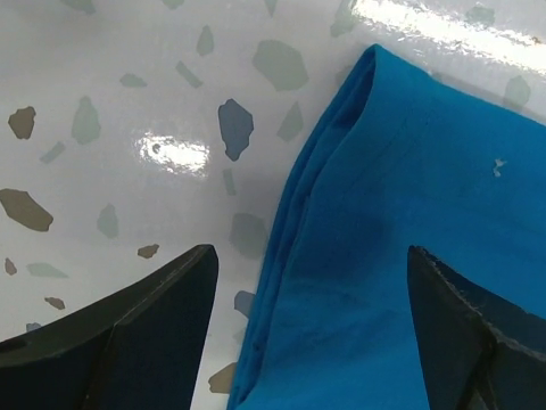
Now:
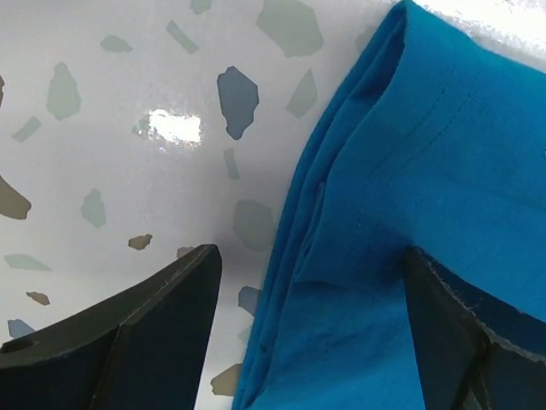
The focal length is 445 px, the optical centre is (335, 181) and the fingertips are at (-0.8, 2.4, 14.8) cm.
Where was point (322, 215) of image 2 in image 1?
[307, 226]
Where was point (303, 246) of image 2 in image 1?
[291, 253]
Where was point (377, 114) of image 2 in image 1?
[352, 139]
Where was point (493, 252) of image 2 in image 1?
[457, 257]
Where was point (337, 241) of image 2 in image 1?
[320, 248]
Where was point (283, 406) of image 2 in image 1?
[275, 400]
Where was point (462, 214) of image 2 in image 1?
[429, 224]
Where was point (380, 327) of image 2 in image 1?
[361, 326]
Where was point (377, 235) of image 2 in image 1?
[354, 242]
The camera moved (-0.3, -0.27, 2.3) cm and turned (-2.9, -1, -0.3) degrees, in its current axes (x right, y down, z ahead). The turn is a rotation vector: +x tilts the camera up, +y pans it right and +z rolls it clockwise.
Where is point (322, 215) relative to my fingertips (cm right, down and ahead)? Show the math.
Same point in image 1: (307, 226)
Lens distortion: small
With the camera's turn undone = (307, 226) rotated by (2.9, 1, 0.3) degrees = (315, 203)
Shift in y = 203 - 215 = -12 px
Pixels from centre = 203 - 181 = 22 px
Depth = (focal length * move down - pixels from centre * move ahead) / shift = (445 * (-0.27) - 22 * 2.3) / (-12) = (-120.15 - 50.6) / (-12) = -170.75 / (-12) = 14.2 cm
Right of the camera = (x - centre x) * depth / focal length = (322 - 335) * 14.2 / 445 = -0.4 cm
Down from the camera = (y - centre y) * depth / focal length = (215 - 181) * 14.2 / 445 = 1.1 cm
Offset = (right, down, depth) - fingertips = (-0.4, 1.1, 14.2) - (-0.8, 2.4, 14.8) = (0.4, -1.3, -0.6) cm
Would the fingertips close on that exact spot? maybe
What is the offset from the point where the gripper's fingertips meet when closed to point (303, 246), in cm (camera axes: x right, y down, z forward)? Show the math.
Same point in image 1: (291, 253)
Lens distortion: small
With the camera's turn undone = (291, 253) rotated by (2.9, 1, 0.3) degrees = (299, 230)
Shift in y = 230 - 246 = -16 px
Pixels from centre = 230 - 181 = 49 px
Depth = (focal length * move down - pixels from centre * move ahead) / shift = (445 * (-0.27) - 49 * 2.3) / (-16) = (-120.15 - 112.7) / (-16) = -232.85 / (-16) = 14.6 cm
Right of the camera = (x - centre x) * depth / focal length = (303 - 335) * 14.6 / 445 = -1.0 cm
Down from the camera = (y - centre y) * depth / focal length = (246 - 181) * 14.6 / 445 = 2.1 cm
Offset = (right, down, depth) - fingertips = (-1.0, 2.1, 14.6) - (-0.8, 2.4, 14.8) = (-0.2, -0.3, -0.2) cm
Would the fingertips close on that exact spot? yes
